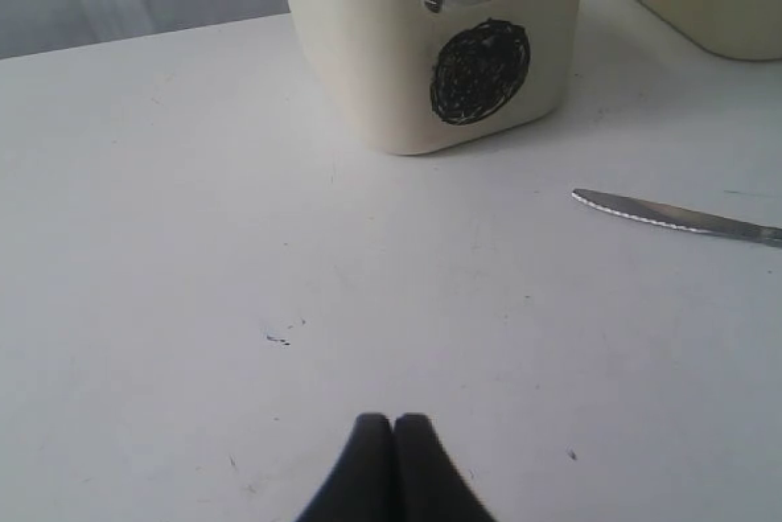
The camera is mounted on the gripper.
### gripper has to go left to reach the knife? (yes/no)
no

### If we only count the gripper's forward direction, how far is the knife from the fingertips, in mm?
around 248mm

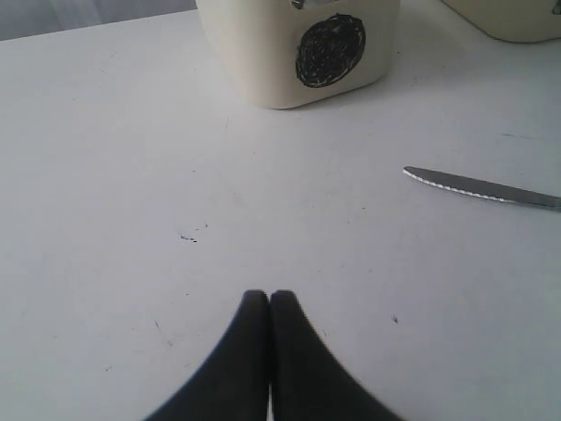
### gripper has to go left to reach the knife? (yes/no)
no

### If we only count the gripper's forward direction, how far is the knife from the fingertips, in mm?
around 205mm

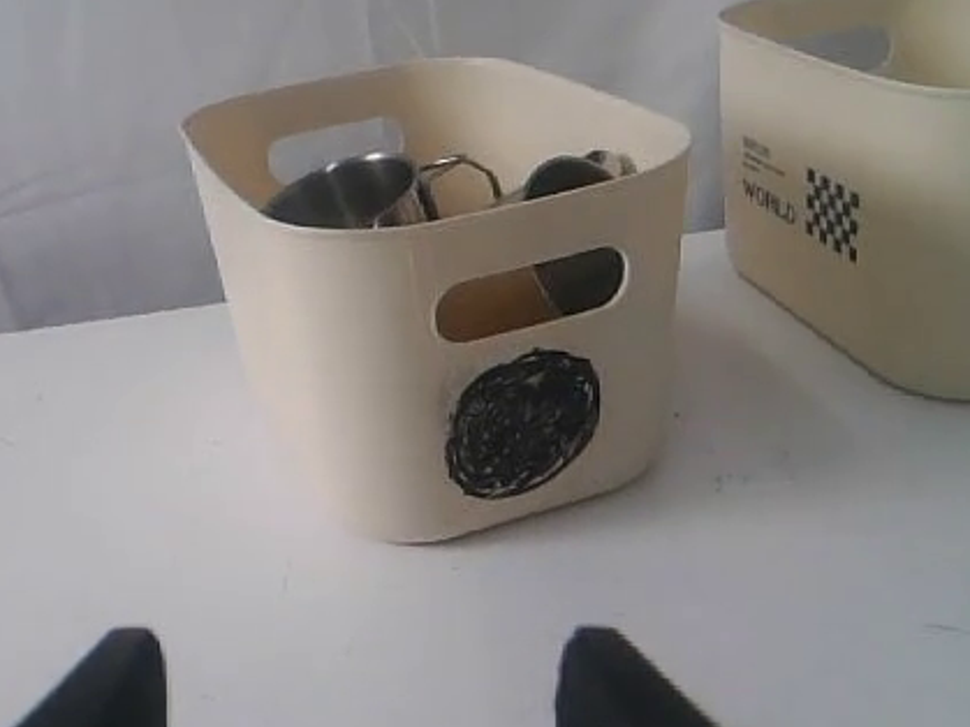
### gripper has to go left to reach the circle bin @ (434, 431)? (yes/no)
no

### If we only count the gripper's forward direction, how far is the circle bin @ (434, 431) from the fingertips, in mm?
around 305mm

